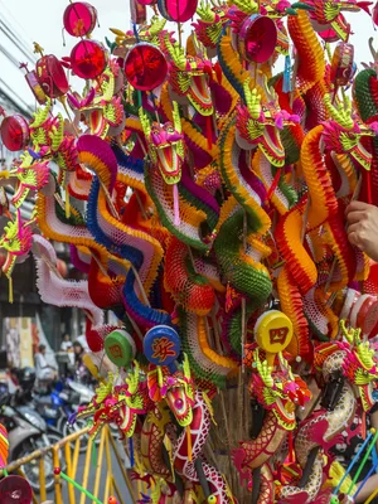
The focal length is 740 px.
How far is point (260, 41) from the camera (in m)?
1.348
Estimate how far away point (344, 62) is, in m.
1.724
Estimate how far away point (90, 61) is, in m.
1.497
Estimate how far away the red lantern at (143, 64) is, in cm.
136.4
